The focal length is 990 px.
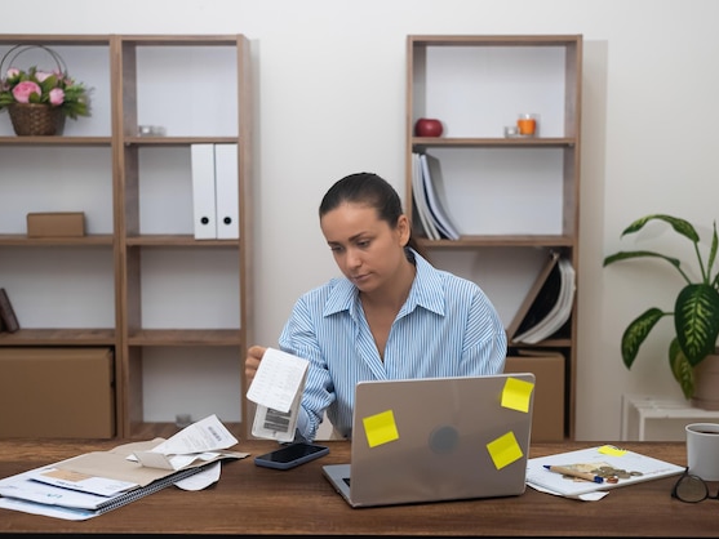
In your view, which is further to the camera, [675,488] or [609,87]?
[609,87]

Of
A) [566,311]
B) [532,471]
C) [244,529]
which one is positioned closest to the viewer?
[244,529]

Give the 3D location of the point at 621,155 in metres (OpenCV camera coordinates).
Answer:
(1.08, -0.47, 4.09)

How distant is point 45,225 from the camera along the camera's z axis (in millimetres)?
3956

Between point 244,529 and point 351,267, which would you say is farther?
point 351,267

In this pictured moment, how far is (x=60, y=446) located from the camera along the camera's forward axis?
2.27 m

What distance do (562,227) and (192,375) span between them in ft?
5.49

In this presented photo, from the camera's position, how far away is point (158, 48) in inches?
160

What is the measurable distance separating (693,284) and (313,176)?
159 centimetres

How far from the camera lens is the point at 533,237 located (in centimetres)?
398

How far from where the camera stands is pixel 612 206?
4.11 m

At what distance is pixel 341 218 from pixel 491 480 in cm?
72

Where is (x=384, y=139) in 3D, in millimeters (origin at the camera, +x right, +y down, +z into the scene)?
(101, -533, 4082)

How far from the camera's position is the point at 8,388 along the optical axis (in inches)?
153

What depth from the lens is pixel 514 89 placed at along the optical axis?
407 centimetres

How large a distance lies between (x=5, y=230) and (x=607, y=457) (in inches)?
113

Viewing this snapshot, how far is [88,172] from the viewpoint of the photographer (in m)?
4.14

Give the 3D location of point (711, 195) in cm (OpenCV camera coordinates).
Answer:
(146, -31, 411)

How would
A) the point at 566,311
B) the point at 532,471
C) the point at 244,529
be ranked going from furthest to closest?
the point at 566,311, the point at 532,471, the point at 244,529

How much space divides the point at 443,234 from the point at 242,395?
105 cm

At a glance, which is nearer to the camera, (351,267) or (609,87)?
(351,267)

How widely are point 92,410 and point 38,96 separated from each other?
1240 mm

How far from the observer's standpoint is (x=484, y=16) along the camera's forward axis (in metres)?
4.04
